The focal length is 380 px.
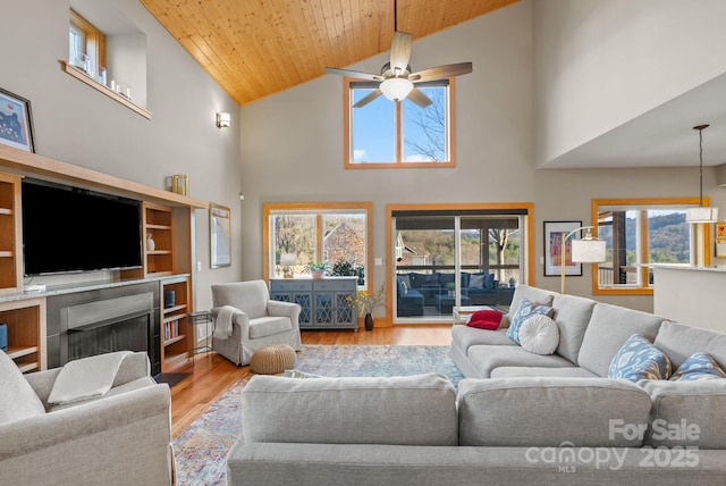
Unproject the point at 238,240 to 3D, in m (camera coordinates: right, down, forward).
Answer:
(-2.04, -0.05, 6.25)

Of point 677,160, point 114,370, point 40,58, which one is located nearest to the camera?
point 114,370

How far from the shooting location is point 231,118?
6.02 m

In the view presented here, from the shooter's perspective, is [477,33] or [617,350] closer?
[617,350]

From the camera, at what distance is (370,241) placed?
20.6ft

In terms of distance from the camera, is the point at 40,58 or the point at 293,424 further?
the point at 40,58

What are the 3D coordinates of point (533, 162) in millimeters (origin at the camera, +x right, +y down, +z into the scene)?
(2759, -1292, 6145)

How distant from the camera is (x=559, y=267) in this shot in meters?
6.19

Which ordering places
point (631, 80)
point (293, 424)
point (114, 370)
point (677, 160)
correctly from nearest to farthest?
point (293, 424) → point (114, 370) → point (631, 80) → point (677, 160)

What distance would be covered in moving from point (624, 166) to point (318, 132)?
486cm

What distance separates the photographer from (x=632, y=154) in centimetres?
510

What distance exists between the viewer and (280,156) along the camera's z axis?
6.34 metres

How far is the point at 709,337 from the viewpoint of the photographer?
178 centimetres

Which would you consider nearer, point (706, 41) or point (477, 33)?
point (706, 41)

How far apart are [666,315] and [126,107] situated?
6.02 meters

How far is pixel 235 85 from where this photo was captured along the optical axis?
5.69m

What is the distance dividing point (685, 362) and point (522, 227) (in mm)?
4827

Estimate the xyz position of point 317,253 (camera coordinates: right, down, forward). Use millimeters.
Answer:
(-771, 181, 6379)

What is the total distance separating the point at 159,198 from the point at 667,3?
4.71m

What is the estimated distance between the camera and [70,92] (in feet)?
9.62

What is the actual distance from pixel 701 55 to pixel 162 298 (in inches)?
197

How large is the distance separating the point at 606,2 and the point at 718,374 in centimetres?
401

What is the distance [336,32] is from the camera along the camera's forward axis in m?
5.16
